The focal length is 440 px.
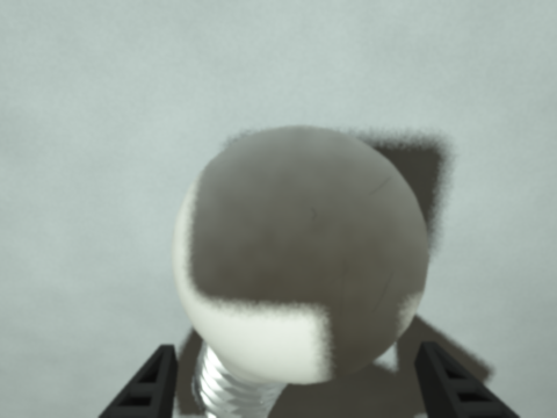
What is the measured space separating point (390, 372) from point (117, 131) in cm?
13.8

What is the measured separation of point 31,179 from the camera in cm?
11.3

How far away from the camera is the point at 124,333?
155 mm

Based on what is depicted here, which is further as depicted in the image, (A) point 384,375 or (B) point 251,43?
(A) point 384,375

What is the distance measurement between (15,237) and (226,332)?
86 mm

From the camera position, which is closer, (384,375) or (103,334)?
(103,334)

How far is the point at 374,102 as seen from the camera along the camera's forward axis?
10.4cm

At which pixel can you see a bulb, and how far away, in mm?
(295, 265), 68 mm

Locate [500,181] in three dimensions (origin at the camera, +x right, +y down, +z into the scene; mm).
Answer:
(59, -7, 119)

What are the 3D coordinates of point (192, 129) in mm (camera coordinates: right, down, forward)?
(-21, -19, 106)

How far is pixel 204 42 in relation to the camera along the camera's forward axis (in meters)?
0.09

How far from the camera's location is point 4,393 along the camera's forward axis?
0.583 ft

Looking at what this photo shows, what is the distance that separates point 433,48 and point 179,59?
0.06 m

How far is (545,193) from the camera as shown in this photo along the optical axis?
0.12 meters

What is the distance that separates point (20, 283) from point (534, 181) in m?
0.16

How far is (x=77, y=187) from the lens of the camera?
115 millimetres

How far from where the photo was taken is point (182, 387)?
178mm
